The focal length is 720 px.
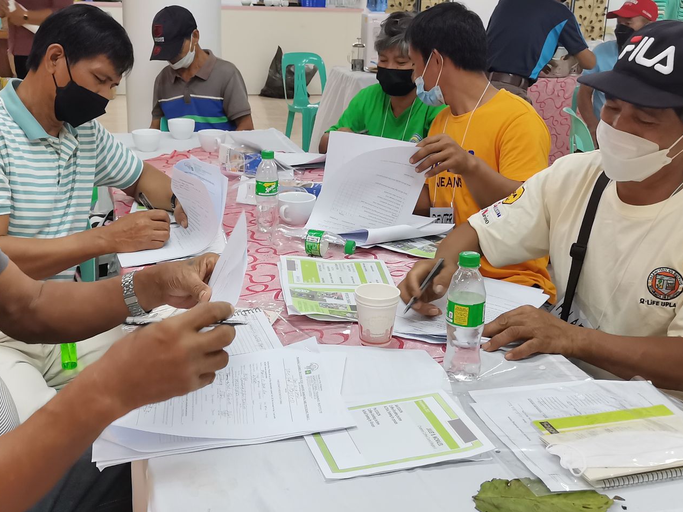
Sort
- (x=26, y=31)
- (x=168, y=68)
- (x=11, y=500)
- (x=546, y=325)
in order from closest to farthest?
(x=11, y=500), (x=546, y=325), (x=168, y=68), (x=26, y=31)

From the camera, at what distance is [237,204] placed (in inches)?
91.6

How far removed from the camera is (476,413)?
115cm

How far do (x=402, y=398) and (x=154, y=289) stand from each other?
585 millimetres

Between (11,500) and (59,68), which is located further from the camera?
(59,68)

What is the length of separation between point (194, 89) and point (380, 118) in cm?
109

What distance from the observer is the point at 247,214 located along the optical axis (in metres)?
2.21

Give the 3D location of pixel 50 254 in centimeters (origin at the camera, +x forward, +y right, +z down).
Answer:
(183, -76, -1)

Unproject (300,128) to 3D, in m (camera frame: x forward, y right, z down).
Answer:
(7.48, -0.43, -1.34)

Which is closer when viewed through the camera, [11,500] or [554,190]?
[11,500]

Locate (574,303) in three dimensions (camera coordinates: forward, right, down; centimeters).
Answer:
(174, 55, 11)

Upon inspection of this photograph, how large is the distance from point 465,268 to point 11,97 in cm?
140

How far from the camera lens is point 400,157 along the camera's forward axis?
1.98m

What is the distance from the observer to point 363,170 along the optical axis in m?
2.00

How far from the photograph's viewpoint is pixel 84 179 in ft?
6.97

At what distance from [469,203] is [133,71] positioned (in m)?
2.85

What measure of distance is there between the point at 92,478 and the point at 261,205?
96 centimetres

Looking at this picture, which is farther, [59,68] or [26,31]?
[26,31]

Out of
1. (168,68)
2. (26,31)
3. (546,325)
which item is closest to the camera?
(546,325)

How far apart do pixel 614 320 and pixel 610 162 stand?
13.6 inches

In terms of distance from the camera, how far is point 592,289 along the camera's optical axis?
1664mm

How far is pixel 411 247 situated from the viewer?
1.94 metres

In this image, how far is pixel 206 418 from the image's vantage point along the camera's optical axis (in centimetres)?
108
